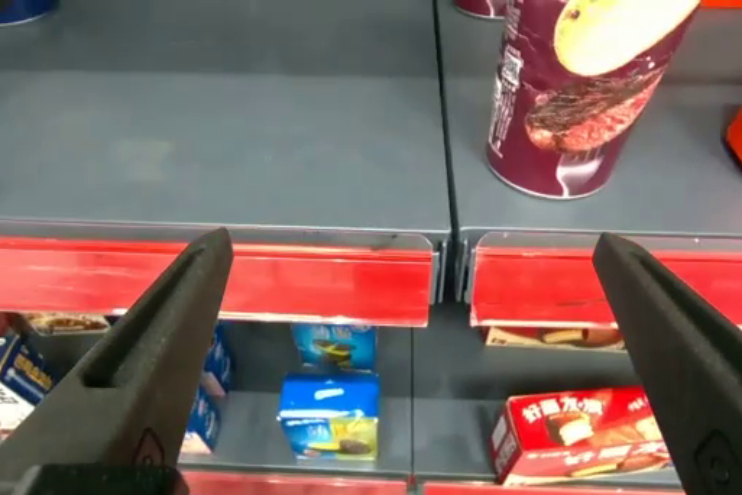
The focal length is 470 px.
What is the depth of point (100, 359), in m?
0.079
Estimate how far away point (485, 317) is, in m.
0.225
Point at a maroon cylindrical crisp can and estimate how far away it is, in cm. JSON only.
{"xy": [589, 49], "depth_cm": 17.6}
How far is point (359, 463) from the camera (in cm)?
53.4
